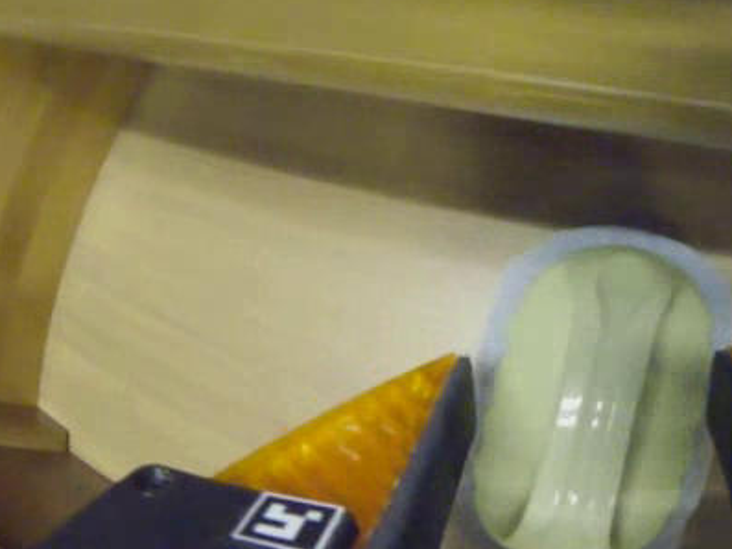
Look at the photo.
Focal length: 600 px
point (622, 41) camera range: 7.5 cm
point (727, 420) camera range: 10.8 cm
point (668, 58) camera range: 7.2 cm
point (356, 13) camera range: 9.6 cm
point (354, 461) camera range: 10.6 cm
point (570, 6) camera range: 8.0 cm
